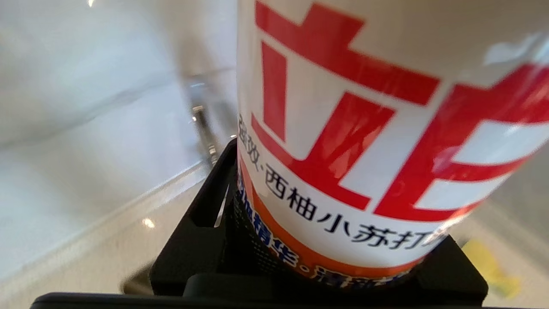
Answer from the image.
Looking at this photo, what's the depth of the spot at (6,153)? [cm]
35.5 centimetres
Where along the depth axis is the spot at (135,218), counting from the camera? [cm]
56.1 centimetres
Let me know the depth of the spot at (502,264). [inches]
19.8 inches
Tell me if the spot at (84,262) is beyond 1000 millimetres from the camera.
no
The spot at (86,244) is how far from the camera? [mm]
522 millimetres
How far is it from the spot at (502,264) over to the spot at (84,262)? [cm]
78.1 centimetres
